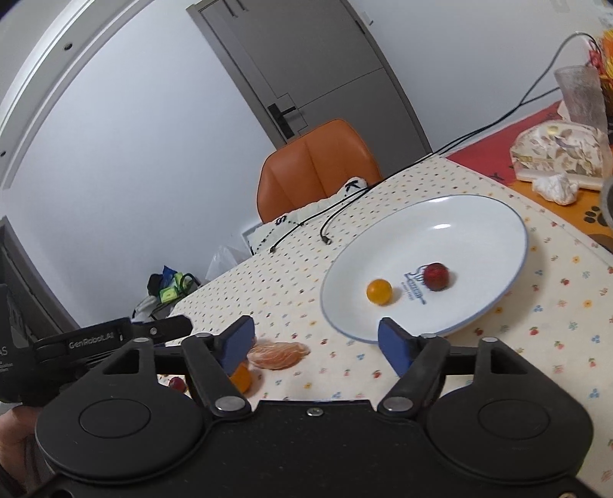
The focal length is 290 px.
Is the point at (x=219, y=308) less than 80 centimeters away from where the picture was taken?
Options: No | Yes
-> Yes
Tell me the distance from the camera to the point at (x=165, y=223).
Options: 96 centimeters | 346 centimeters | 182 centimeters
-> 182 centimeters
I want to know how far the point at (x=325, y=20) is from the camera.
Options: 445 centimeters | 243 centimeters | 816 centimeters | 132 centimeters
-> 132 centimeters
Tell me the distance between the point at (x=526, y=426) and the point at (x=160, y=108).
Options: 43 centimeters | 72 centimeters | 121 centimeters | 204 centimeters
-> 204 centimeters
